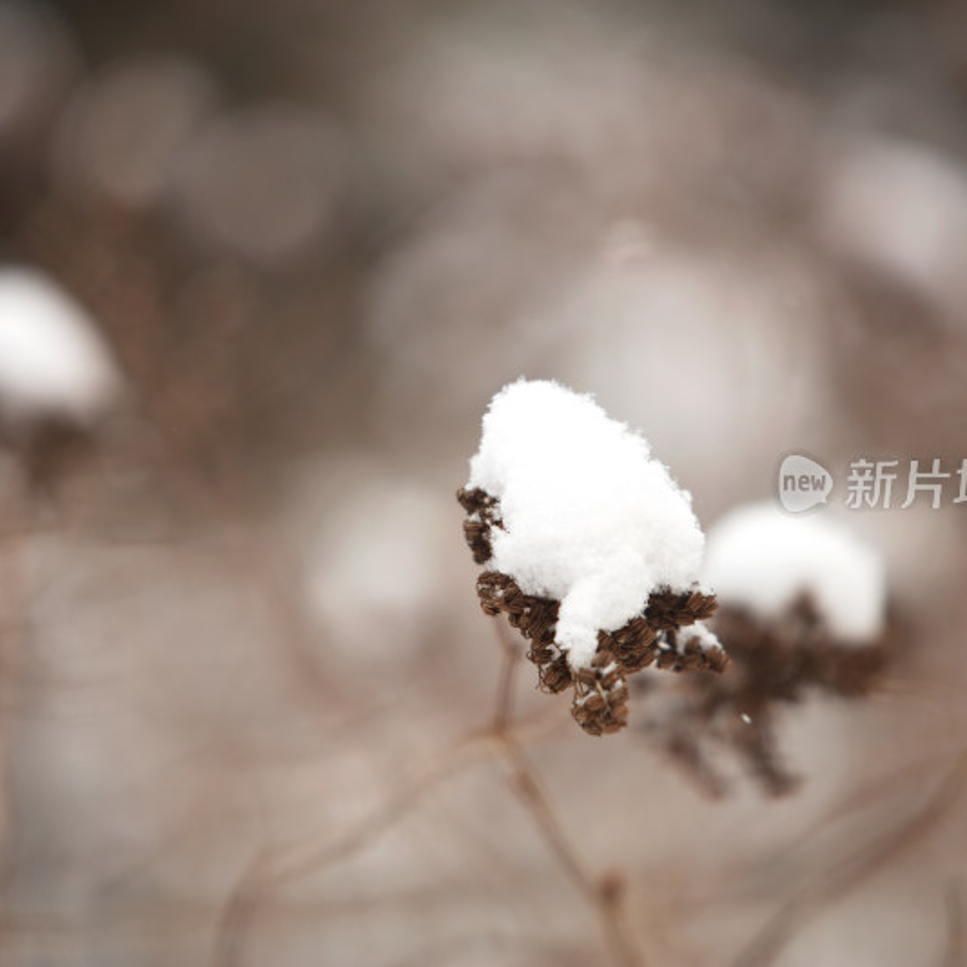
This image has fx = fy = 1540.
Input: i wonder if the snow cap at <581, 510> is wider than 0.01 metres
True or false?
Output: True
Input: Give an estimate of the distance between the dried flower cluster at <610, 643> and the snow cap at <581, 510>. No need to be exact.
Output: 0.02 metres
Input: What's the overall length of the dried flower cluster at <610, 643>? No need to be exact.
Output: 0.04 metres
